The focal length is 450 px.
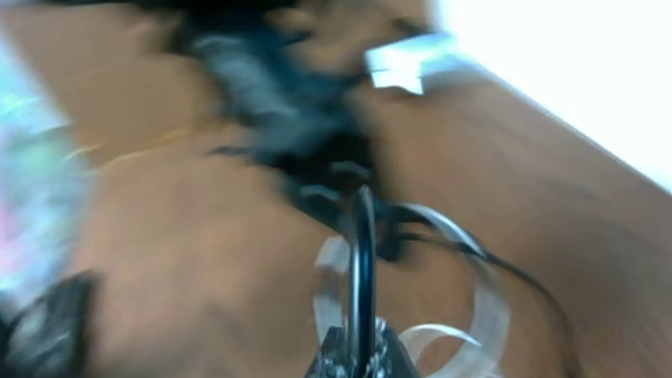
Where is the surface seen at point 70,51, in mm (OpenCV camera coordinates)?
(-480, -248, 830)

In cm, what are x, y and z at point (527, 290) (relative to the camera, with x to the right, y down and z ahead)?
(20.5, 10.9, 46.5)

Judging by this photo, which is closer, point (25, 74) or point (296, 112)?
point (296, 112)

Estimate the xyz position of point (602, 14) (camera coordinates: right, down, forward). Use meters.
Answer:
(0.324, -0.212, 0.536)

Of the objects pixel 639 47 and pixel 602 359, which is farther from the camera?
pixel 639 47

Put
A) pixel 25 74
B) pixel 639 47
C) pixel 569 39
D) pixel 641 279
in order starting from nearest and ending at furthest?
pixel 641 279 < pixel 639 47 < pixel 569 39 < pixel 25 74

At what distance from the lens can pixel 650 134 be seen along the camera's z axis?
52.2 centimetres

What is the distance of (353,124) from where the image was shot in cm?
23.4

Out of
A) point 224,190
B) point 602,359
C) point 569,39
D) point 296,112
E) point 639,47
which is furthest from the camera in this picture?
point 224,190

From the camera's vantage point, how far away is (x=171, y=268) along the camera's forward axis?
0.642m

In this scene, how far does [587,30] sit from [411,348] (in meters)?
0.460

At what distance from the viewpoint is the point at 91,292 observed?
2.085ft

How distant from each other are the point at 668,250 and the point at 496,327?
0.675ft

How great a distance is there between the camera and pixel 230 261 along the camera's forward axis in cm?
62.2

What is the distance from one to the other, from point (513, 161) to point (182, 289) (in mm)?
495

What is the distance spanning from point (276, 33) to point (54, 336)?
509 millimetres

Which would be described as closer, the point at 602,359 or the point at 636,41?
the point at 602,359

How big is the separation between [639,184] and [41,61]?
979 mm

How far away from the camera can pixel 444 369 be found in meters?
0.423

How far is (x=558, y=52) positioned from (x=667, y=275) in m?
0.351

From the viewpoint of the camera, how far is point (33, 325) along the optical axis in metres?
0.579

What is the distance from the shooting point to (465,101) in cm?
78.9

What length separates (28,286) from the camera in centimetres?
107.3
